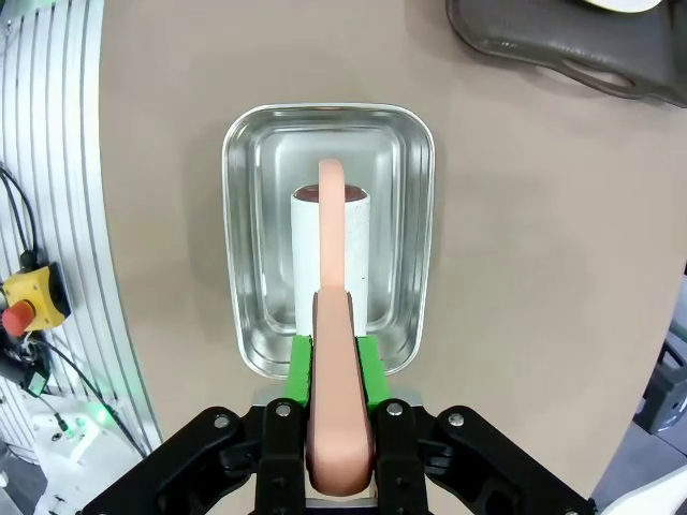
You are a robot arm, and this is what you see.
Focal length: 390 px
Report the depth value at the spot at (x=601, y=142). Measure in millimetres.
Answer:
281
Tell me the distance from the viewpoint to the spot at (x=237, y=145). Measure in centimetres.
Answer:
22.9
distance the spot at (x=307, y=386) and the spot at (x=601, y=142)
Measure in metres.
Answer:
0.325
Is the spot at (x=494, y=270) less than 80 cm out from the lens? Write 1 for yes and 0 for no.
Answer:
1
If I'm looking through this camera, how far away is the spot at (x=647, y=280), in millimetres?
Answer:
330
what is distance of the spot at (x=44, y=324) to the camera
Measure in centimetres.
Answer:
40.4
